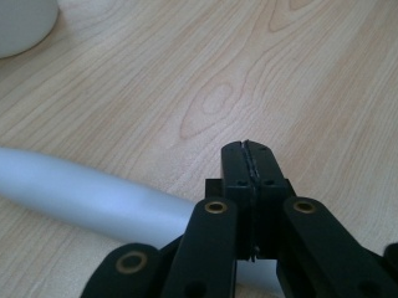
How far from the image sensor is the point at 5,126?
0.14 meters

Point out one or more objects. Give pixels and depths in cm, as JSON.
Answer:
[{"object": "smooth rounded handle", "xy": [75, 192], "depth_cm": 11.2}]

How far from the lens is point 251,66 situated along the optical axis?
16.2cm

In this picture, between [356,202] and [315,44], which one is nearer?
[356,202]

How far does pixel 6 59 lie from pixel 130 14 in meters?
0.08

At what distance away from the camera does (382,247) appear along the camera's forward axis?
0.12 metres

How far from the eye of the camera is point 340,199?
0.431 ft

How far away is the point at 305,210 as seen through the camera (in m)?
0.07

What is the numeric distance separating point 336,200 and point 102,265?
11.6 cm

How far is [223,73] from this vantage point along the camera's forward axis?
0.520ft

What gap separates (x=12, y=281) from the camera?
0.11 metres

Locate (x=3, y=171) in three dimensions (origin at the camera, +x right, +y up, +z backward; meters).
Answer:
(-0.081, -0.010, -0.116)

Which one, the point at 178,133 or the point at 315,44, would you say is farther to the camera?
the point at 315,44

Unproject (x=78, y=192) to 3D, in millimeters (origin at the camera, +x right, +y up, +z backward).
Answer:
(-48, -17, -112)

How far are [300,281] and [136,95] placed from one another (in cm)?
12.2

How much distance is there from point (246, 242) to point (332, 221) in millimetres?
26

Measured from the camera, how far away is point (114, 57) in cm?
16.0

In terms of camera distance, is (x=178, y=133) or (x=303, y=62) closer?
(x=178, y=133)
